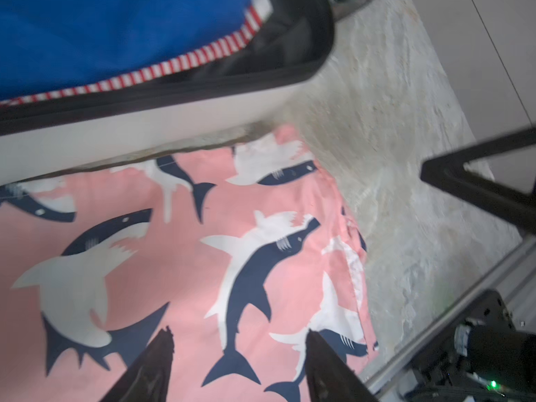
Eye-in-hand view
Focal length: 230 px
To be in line with the blue garment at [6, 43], the fingertips should slide 13 cm left.
The fingertips would draw even with the blue garment after a forward move of 10 cm.
In the eye-in-hand camera, the up/down gap between the gripper's aim and the blue garment is 11 cm up.
